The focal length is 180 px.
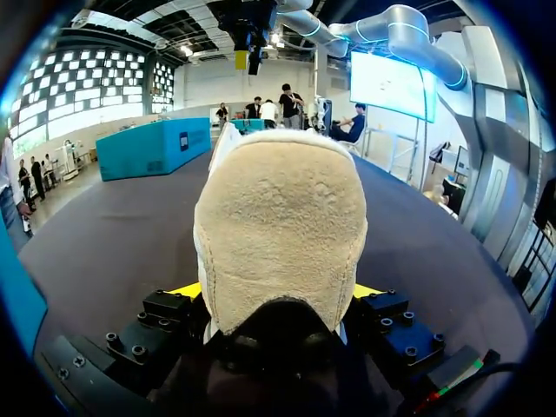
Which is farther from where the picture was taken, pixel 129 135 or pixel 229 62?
pixel 229 62

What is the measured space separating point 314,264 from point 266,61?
687.6 cm

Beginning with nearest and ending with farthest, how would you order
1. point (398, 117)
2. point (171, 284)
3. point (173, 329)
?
1. point (173, 329)
2. point (171, 284)
3. point (398, 117)

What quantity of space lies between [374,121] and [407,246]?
417.1 centimetres

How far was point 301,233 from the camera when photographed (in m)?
0.062

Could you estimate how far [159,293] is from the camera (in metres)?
0.070

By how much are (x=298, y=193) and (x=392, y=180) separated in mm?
504

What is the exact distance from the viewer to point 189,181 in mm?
358

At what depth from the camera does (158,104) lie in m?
4.571

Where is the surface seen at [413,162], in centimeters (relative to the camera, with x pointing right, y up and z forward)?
(241.0, 89.7, 250.0)

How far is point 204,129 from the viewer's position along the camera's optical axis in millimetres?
613

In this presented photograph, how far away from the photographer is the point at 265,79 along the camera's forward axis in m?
4.961

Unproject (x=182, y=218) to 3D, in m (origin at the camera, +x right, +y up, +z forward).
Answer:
(-0.128, -0.008, 0.226)

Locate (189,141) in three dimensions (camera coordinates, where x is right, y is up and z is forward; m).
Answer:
(-0.274, 0.226, 0.503)

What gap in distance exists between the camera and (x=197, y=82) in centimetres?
472.5

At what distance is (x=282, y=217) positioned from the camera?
0.062 meters

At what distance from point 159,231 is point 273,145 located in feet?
0.669

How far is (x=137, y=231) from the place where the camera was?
191 mm

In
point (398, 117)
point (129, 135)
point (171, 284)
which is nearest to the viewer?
point (171, 284)

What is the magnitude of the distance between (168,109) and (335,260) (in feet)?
24.001

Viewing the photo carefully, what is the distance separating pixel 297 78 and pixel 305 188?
6.697 meters

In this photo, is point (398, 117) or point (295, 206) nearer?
point (295, 206)

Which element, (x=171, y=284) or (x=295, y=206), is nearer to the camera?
(x=295, y=206)
